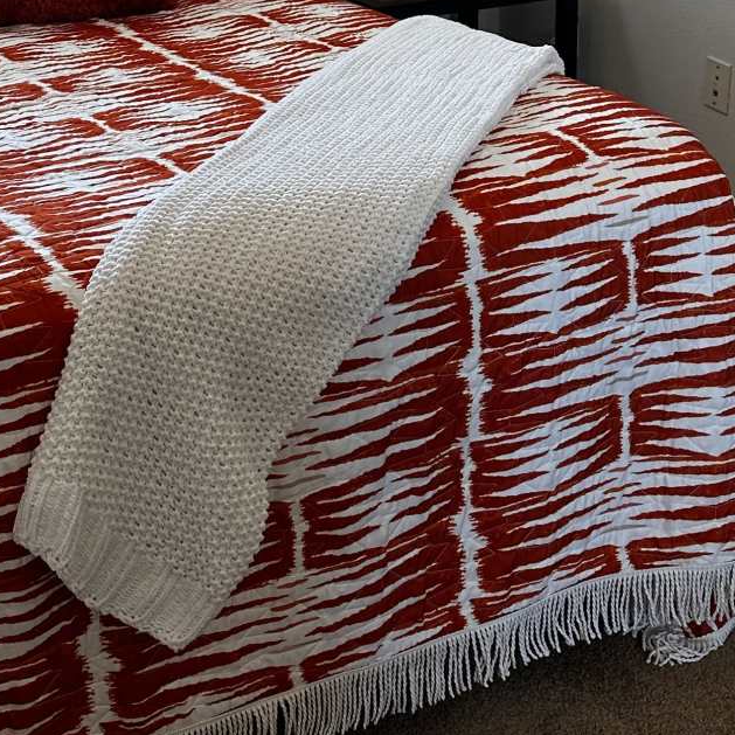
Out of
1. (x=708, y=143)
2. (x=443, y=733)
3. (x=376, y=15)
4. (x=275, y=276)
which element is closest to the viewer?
(x=275, y=276)

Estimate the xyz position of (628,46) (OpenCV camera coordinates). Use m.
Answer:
(0.54, -0.67, 3.67)

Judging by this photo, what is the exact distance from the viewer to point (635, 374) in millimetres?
2088

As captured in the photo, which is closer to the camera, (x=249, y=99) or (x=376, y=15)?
(x=249, y=99)

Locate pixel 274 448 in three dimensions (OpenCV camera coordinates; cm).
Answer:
(-9, 8, 179)

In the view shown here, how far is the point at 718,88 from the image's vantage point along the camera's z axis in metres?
3.46

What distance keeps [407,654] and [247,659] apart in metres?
0.21

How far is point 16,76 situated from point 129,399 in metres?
0.91

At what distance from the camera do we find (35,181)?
2.04 m

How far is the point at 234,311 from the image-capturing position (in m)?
1.77

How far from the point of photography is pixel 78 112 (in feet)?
7.57

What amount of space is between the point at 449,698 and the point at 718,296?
1.86 feet

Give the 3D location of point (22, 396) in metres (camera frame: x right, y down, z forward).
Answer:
(-0.33, 0.03, 1.71)

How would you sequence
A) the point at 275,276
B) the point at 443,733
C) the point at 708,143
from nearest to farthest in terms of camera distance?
the point at 275,276 < the point at 443,733 < the point at 708,143

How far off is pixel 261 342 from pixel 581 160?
1.70 feet

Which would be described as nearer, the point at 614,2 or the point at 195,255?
the point at 195,255

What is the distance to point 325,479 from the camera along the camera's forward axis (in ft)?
6.23

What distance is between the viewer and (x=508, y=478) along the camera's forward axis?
204 cm

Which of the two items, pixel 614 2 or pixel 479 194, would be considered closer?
pixel 479 194

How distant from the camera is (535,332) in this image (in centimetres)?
199

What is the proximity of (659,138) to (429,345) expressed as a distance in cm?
45

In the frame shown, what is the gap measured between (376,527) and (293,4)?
122 cm

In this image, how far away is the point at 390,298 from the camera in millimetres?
1872
